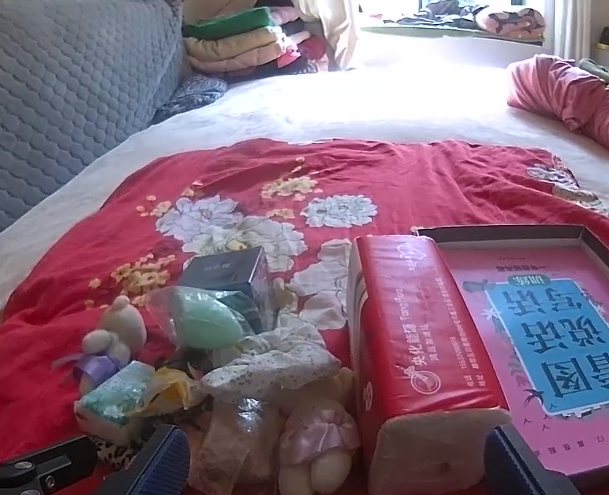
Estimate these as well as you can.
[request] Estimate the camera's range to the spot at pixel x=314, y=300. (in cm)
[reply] 39.4
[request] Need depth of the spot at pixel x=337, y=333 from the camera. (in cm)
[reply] 35.3
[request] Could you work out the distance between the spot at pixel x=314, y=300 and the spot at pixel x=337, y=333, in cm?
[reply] 5.1
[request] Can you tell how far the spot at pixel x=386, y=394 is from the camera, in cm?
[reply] 19.4
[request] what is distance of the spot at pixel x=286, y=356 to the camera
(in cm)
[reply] 24.2
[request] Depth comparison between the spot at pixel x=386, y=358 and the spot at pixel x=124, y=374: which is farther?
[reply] spot at pixel x=124, y=374
